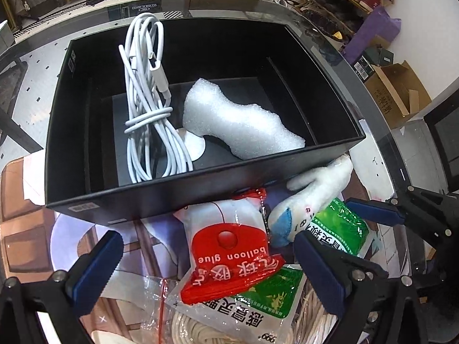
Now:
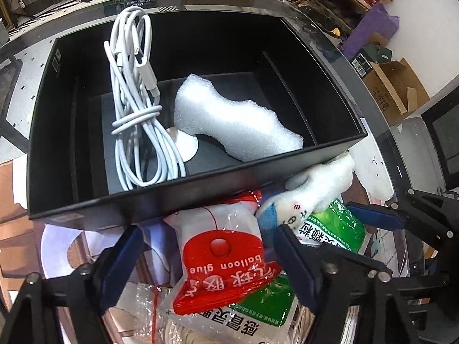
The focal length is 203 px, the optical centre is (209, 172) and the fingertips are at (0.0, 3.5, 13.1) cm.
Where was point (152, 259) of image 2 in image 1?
[159, 254]
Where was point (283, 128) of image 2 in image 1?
[286, 131]
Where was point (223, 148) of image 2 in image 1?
[229, 149]
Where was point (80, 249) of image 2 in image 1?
[90, 243]
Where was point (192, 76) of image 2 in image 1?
[201, 80]
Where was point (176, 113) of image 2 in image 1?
[185, 115]
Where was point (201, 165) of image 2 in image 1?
[208, 165]
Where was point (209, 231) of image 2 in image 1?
[216, 224]
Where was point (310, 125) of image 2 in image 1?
[311, 127]
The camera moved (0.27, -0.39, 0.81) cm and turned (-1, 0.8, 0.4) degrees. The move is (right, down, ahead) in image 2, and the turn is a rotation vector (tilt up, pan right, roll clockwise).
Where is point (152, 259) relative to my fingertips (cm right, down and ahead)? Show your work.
Match in image 1: (159, 254)
Lens distortion: too large to triangulate
Estimated depth ≈ 11.9 cm
Right of the camera ≈ -3.7 cm
Down from the camera ≈ 5.6 cm
From the fingertips = (right, down, depth) - fingertips = (-3.7, 5.6, 11.9) - (0.0, 3.5, 13.1) = (-3.7, 2.1, -1.2) cm
Between the fingers? maybe
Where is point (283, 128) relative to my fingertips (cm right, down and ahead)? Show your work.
Match in image 1: (286, 131)
Lens distortion: small
Corrected for the turn = (286, 131) rotated by (1, -0.8, -0.4) degrees = (283, 127)
Shift in y = 127 - 128 = -1 px, too small to triangulate
Estimated depth ≈ 12.3 cm
Right of the camera ≈ 4.8 cm
Down from the camera ≈ -2.9 cm
From the fingertips = (right, down, depth) - fingertips = (4.8, -2.9, 12.3) - (0.0, 3.5, 13.1) = (4.8, -6.4, -0.8) cm
Between the fingers? no
